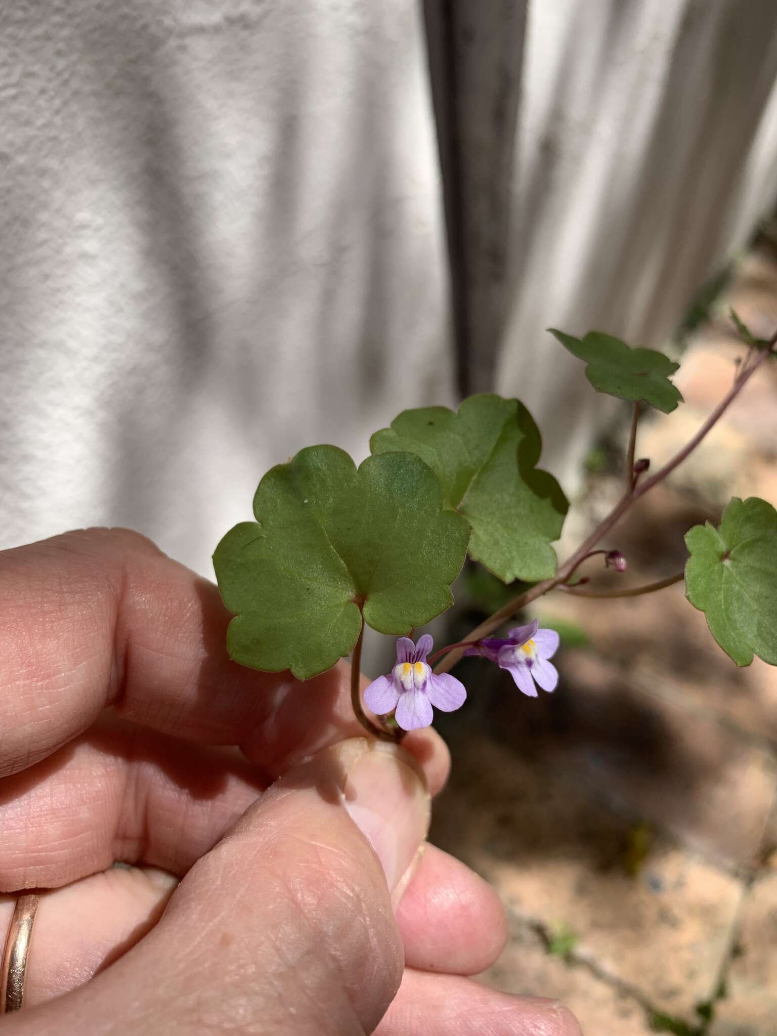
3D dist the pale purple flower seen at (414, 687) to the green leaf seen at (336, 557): 17 millimeters.
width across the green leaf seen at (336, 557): 27 millimeters.
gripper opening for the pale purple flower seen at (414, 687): 10 millimeters.
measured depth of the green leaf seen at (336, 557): 144 millimeters.
